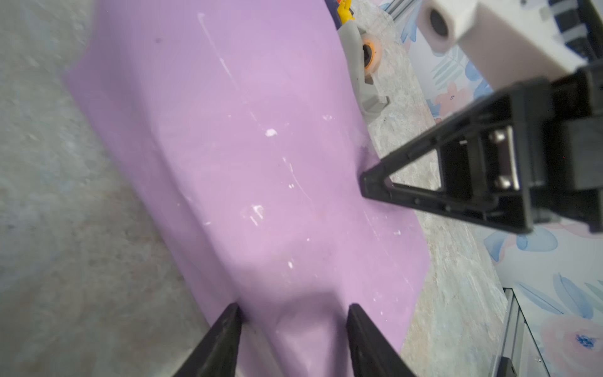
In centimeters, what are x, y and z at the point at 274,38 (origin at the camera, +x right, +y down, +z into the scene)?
(-1.0, -6.5, 9.5)

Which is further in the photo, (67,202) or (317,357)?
(67,202)

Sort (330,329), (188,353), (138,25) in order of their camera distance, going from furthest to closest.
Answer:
(188,353) > (330,329) > (138,25)

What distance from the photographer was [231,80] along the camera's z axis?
8.0 centimetres

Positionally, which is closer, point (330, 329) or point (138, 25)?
point (138, 25)

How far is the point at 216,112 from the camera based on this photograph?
0.08m

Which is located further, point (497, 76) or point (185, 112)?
point (497, 76)

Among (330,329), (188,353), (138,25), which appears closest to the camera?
(138,25)

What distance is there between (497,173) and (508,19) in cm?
7.7

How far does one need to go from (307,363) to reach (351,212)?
0.07 metres

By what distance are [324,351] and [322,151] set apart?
87 mm

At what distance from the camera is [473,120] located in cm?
10.6

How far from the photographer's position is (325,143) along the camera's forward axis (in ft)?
0.38

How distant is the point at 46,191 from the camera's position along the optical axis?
108 mm

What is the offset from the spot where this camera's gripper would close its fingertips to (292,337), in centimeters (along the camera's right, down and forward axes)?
(-0.1, 0.4, -0.7)

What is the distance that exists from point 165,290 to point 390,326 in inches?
5.30

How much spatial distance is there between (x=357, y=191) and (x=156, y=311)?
13.4 cm

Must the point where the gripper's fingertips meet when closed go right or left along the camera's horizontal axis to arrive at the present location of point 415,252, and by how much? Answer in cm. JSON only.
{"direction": "right", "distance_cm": 9.0}

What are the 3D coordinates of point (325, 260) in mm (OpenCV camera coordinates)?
(14, 30, 102)

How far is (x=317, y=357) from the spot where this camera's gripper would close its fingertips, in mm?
17

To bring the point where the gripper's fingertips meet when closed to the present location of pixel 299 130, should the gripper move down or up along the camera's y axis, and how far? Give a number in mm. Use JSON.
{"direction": "up", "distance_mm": 79}

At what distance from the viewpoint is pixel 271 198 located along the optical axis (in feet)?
0.28

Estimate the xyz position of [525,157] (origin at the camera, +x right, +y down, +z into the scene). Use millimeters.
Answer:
(106, -15, 97)

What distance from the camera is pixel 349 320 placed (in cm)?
8.8

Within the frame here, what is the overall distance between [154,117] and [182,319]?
0.367ft

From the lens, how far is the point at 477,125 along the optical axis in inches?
4.09

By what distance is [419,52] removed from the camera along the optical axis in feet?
1.89
